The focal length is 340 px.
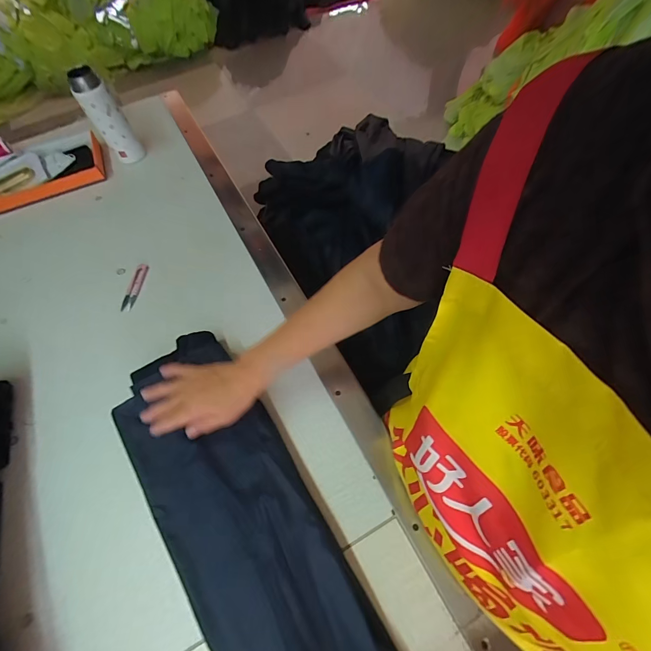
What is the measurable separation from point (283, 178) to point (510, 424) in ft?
3.03

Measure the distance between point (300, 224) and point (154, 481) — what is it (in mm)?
766

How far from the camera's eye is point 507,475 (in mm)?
226

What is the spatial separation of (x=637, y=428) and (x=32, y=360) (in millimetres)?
771

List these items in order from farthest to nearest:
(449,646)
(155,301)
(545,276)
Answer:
(155,301) → (449,646) → (545,276)

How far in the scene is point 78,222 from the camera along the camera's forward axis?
0.74 m

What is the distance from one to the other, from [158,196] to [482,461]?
0.80 meters

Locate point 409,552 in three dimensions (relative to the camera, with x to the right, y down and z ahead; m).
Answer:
(0.105, 0.285, 0.425)

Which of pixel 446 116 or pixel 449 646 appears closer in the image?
pixel 449 646

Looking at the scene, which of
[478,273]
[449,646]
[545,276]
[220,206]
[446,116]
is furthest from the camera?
[446,116]

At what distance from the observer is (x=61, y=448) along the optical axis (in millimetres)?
517

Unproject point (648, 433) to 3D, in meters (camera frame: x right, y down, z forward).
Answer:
(0.145, 0.049, 0.152)

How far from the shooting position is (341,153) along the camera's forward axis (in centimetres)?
94.8

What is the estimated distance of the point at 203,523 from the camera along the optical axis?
1.363 ft

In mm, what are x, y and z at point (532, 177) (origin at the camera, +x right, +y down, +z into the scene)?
(113, -80, 184)

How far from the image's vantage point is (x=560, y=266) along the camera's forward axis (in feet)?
0.58

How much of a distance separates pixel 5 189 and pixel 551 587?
3.721 ft

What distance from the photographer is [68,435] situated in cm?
52.4

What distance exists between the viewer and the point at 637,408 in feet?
0.52

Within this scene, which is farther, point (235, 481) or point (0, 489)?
point (0, 489)

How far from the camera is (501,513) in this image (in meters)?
0.23

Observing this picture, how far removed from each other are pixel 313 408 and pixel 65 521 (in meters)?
0.37

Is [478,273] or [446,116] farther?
[446,116]
